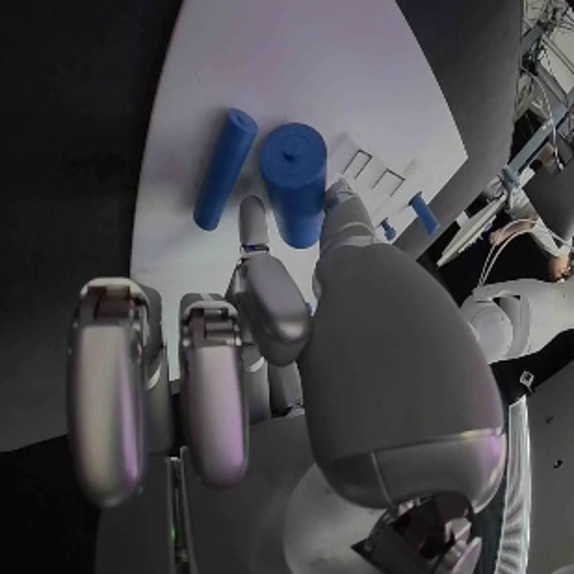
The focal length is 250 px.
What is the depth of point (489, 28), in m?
0.139
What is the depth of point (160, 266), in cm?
14.0
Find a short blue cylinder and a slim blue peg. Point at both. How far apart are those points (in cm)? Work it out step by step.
Short blue cylinder: at (298, 182), depth ≈ 11.0 cm
Slim blue peg: at (223, 166), depth ≈ 10.2 cm
Gap in the image plane ≈ 3.3 cm
Depth gap = 11.0 - 10.2 = 0.8 cm
Straight-line distance = √(gap in the image plane² + depth gap²) = √(3.3² + 0.8²) = 3.4 cm
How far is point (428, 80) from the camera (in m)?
0.153
